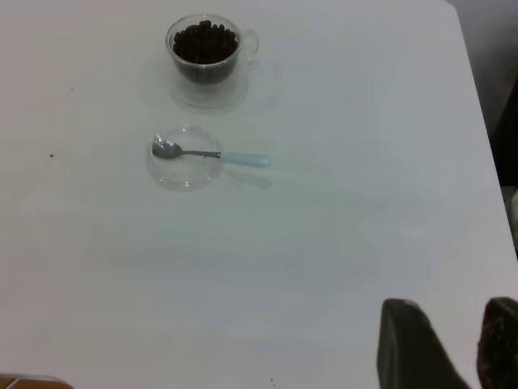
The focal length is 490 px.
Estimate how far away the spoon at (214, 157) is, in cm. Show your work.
Physical span ≈ 12.5 cm
Opposite edges: (152, 145), (261, 166)
Span in pixels = √((261 − 152)² + (166 − 145)²) = 111 px
Distance from the camera = focal length × physical span ÷ span in pixels = 490 × 12.5 ÷ 111 = 55.2 cm
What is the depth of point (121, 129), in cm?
58.1
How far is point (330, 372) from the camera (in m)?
0.443
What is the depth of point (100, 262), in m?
0.492
